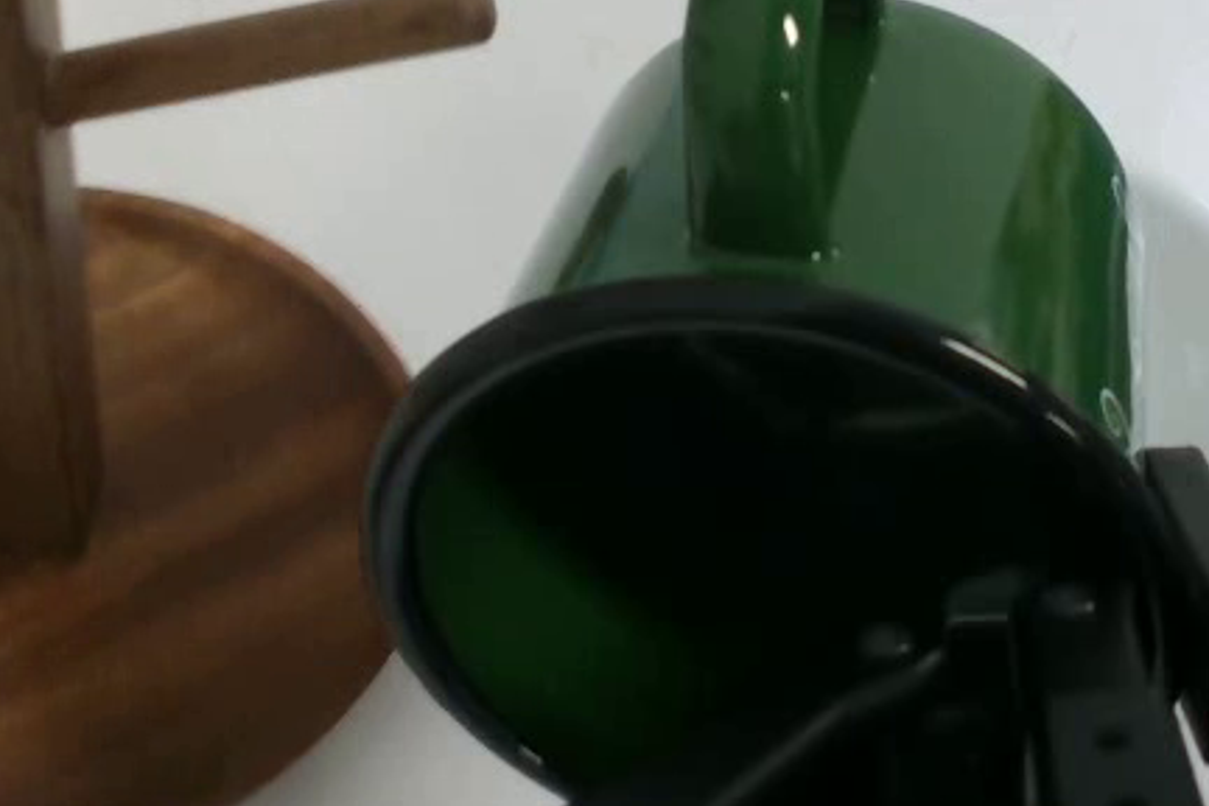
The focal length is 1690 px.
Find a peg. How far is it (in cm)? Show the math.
Position in the image: (267, 48)
Edge pixels: (45, 92), (493, 5)
Apparent span = √((493 - 45)² + (92 - 5)²) = 456 px
Real span ≈ 6.2 cm
Distance from the camera = focal length × real span / apparent span = 1690 × 6.2 / 456 = 23.0 cm
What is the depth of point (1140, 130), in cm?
51.6
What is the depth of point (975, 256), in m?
0.171
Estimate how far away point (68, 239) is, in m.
0.270
